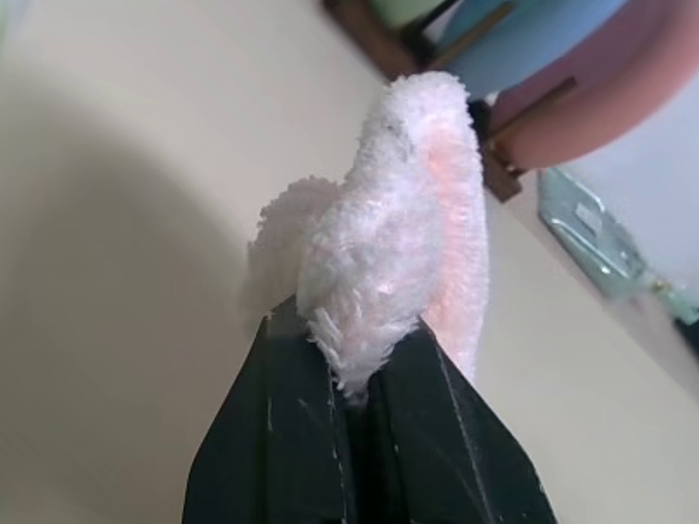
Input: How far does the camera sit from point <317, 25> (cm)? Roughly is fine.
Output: 42 cm
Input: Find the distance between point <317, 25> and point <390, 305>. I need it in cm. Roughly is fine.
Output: 38 cm
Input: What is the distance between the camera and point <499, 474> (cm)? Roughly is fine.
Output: 7 cm
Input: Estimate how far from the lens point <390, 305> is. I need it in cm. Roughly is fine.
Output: 7 cm
